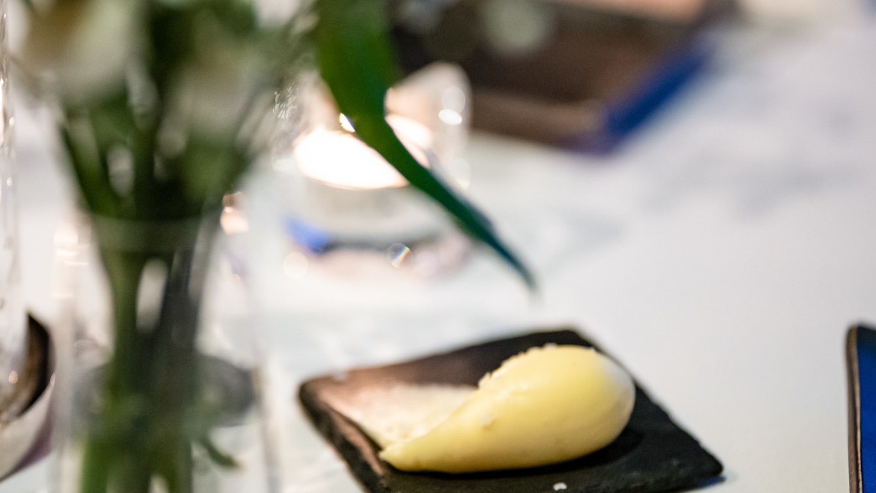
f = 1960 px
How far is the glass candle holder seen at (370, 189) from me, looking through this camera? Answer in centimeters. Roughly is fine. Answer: Approximately 70 cm.
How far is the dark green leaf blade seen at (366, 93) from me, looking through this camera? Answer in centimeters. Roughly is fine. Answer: Approximately 44 cm.
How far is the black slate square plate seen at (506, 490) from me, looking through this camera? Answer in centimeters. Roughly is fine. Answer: Approximately 55 cm.
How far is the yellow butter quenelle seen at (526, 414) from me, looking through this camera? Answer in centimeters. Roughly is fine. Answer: Approximately 55 cm.
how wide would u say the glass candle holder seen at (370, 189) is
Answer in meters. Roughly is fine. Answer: I'd put it at 0.08 m.
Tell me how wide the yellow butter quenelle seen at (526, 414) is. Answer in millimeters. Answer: Around 31 mm, I'd say.
